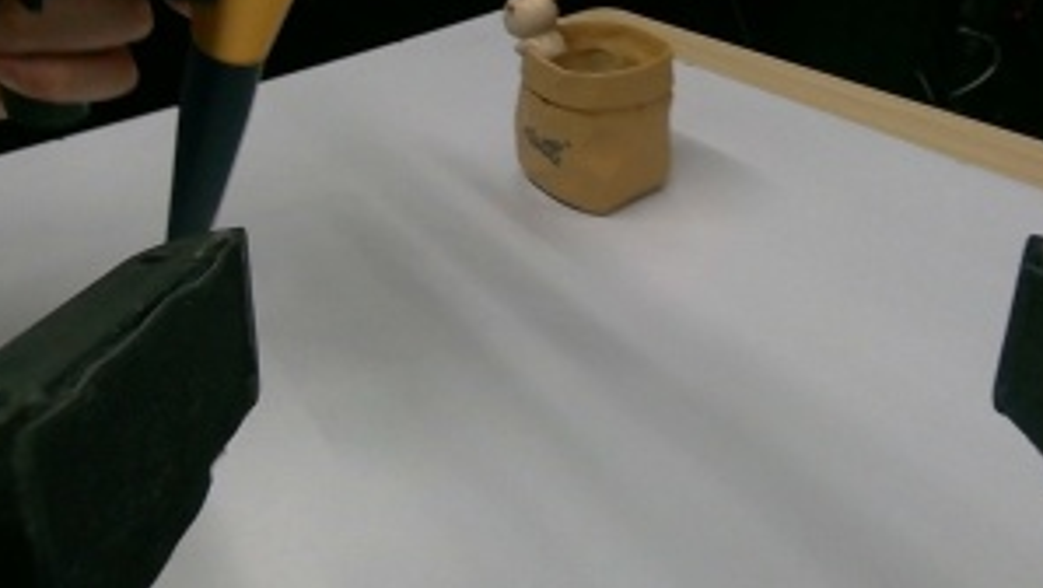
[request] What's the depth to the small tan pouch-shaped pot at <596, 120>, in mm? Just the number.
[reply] 359
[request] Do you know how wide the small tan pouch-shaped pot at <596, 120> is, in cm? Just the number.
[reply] 7.7
